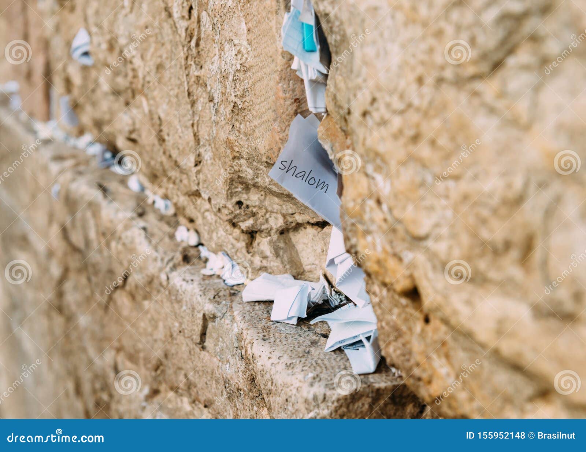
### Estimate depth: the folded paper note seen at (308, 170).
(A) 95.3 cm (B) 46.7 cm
B

